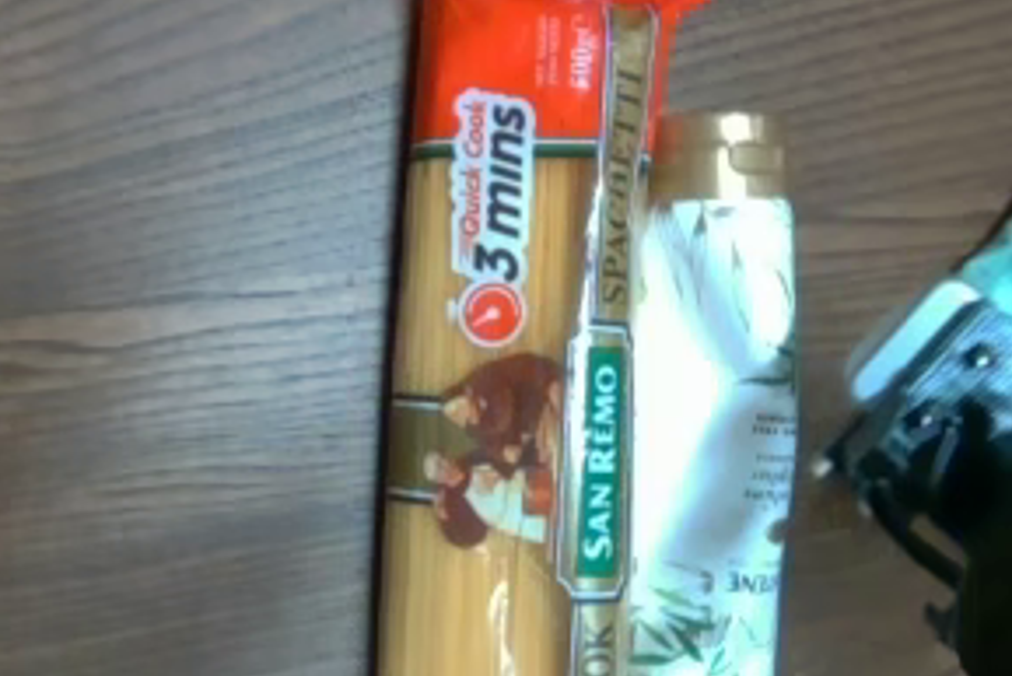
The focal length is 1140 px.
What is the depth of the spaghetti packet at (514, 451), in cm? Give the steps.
True size ≈ 7.3 cm
Edge pixels: (387, 441), (628, 460)
Size in the image = √((628 - 387)² + (460 - 441)²) = 242 px
Distance = focal length · true size / size in the image = 1140 · 7.3 / 242 = 34.4 cm
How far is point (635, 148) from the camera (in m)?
0.338
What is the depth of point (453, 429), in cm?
33.9
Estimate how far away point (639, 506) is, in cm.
35.6
